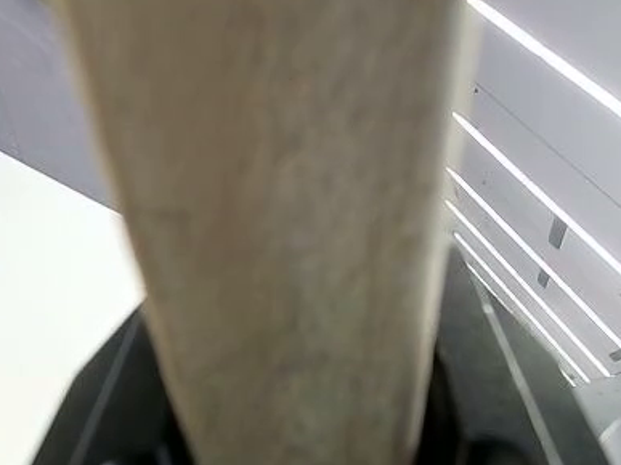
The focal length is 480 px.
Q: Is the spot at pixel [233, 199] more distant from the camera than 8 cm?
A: Nope
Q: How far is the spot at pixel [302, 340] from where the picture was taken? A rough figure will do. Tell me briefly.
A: I'd say 6 cm.
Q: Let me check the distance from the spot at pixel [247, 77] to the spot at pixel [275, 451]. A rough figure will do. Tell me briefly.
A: It's about 4 cm.
